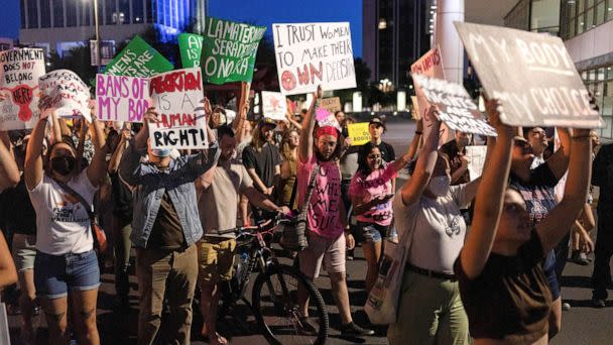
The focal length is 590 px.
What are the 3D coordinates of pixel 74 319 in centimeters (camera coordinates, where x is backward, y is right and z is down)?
(-448, -178, 112)

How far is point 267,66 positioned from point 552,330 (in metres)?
33.9

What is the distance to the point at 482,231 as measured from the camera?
2525mm

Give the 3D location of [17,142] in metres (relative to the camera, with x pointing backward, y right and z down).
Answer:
(-7.67, -3.77, -0.39)

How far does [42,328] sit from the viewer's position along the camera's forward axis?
233 inches

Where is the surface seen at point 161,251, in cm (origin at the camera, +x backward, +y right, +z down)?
(-452, -111, 61)

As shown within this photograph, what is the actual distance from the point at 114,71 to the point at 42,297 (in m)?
2.98

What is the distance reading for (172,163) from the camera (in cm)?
471

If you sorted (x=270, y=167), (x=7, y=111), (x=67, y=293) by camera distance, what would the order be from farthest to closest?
1. (x=270, y=167)
2. (x=7, y=111)
3. (x=67, y=293)

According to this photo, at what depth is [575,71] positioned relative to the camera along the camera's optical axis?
8.71 feet

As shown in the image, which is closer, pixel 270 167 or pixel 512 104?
pixel 512 104

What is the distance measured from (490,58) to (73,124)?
1067cm

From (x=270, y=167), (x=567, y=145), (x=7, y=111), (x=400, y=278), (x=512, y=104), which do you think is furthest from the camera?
(x=270, y=167)

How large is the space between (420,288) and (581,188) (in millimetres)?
1234

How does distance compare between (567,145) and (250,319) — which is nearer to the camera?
(567,145)

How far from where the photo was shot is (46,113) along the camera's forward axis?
4273 millimetres

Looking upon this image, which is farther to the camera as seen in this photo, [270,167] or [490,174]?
[270,167]

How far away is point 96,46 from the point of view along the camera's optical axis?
90.5 ft

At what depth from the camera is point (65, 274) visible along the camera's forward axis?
4293mm

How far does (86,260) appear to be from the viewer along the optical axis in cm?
438

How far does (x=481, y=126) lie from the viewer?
3141 millimetres

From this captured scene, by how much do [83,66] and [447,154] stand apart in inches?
2785

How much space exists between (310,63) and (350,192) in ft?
4.71
